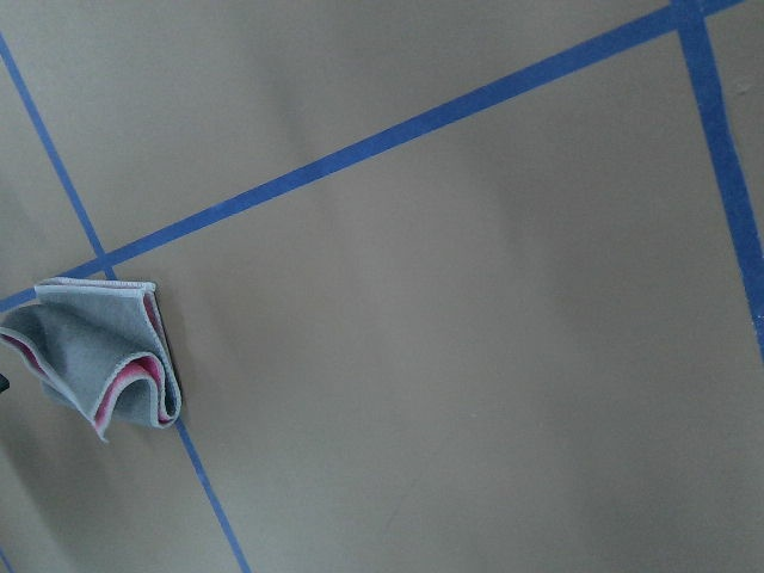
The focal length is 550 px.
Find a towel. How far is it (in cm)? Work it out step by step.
Position in the image: (91, 340)
Opposite edges: (69, 278), (105, 430)
Span in pixels = √((105 - 69)² + (430 - 278)²) = 156 px
Actual span ≈ 12.2 cm
Distance from the camera = focal length · actual span / span in pixels = 550 · 12.2 / 156 = 43.0 cm
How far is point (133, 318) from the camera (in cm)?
40.2
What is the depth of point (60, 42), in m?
0.364
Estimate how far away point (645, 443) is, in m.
0.284
